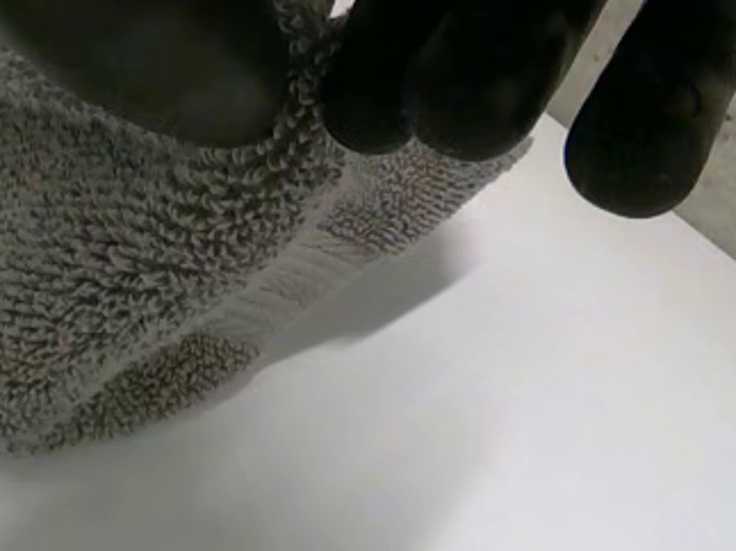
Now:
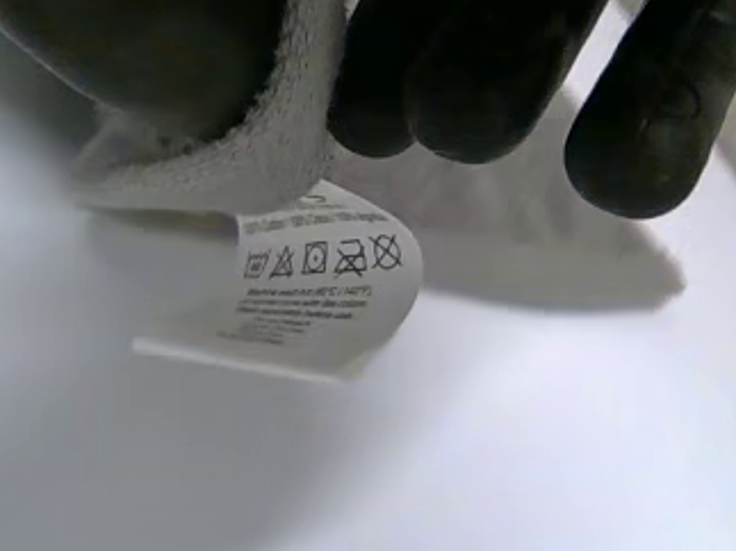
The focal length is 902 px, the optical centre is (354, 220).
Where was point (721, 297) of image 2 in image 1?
[700, 293]
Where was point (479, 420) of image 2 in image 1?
[641, 429]
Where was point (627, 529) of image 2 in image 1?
out of view
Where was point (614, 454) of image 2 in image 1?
[716, 426]
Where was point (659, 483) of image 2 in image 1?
out of view
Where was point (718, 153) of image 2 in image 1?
hidden
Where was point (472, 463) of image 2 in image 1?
[656, 459]
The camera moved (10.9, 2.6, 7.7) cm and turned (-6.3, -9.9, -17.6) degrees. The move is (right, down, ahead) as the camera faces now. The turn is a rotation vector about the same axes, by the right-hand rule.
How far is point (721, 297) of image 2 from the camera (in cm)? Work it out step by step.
In image 1: (700, 293)
Lens distortion: small
Corrected for the turn = (700, 293) rotated by (6.3, 9.9, 17.6) degrees = (859, 331)
Disparity in x = 859 - 721 = 138 px
Pixels from centre = 859 - 354 = 505 px
Depth = (focal length * move right - pixels from centre * move ahead) / disparity = (902 * 10.9 - 505 * 7.7) / 138 = (9831.8 - 3888.5) / 138 = 5943.3 / 138 = 43.1 cm
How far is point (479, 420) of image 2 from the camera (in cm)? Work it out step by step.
In image 1: (641, 429)
Lens distortion: small
Corrected for the turn = (641, 429) rotated by (6.3, 9.9, 17.6) degrees = (745, 442)
Disparity in x = 745 - 479 = 266 px
Pixels from centre = 745 - 354 = 391 px
Depth = (focal length * move right - pixels from centre * move ahead) / disparity = (902 * 10.9 - 391 * 7.7) / 266 = (9831.8 - 3010.7) / 266 = 6821.1 / 266 = 25.6 cm
